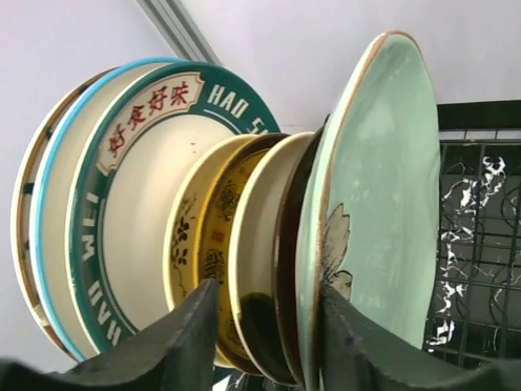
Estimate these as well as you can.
1. How far must the end effector move forward until its tips are level with the dish rack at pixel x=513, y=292?
16.4 centimeters
2. Can you confirm the jaws are lined up with the plate at pixel x=184, y=106 to within 4 centimeters?
no
3. How far must I translate sideways so my jaws align with the dish rack?
right: 26.1 centimeters
4. Along the approach vector, what's the offset from the TCP to the plate at pixel x=184, y=106?
13.2 centimeters
